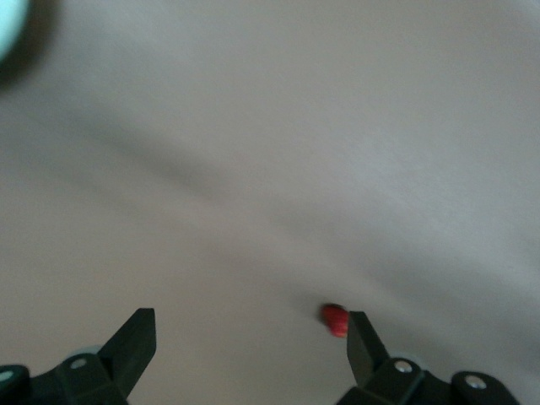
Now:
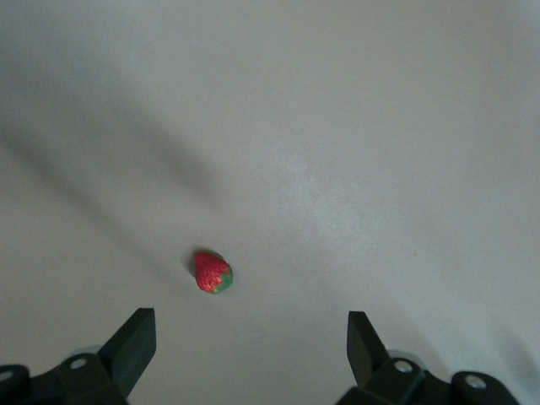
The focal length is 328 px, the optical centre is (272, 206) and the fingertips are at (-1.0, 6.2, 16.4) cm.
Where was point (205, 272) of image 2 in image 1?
[336, 323]
